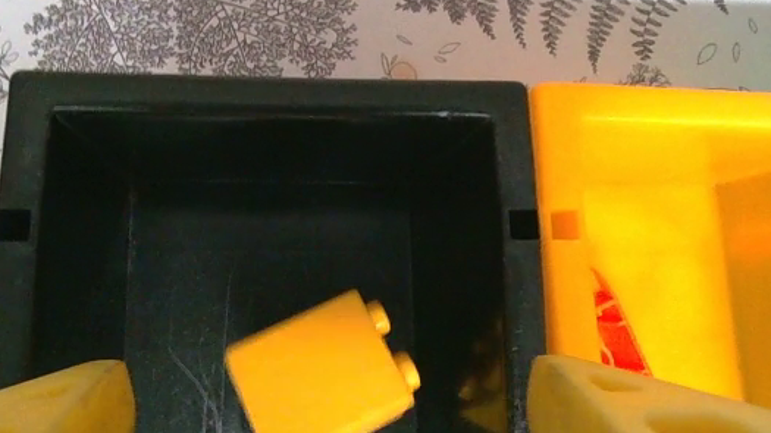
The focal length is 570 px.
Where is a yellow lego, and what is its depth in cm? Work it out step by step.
Location: (322, 380)
Edges: (246, 417), (389, 351)
Size in the image = √((389 - 246)² + (417 - 351)²) = 157 px
Physical size ≈ 4.3 cm
Distance from the camera = focal length · physical size / size in the image = 570 · 4.3 / 157 = 15.6 cm
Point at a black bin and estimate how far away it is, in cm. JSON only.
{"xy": [270, 91], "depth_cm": 13.1}
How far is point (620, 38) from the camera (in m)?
0.231
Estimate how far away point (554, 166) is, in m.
0.133
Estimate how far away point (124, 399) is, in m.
0.091
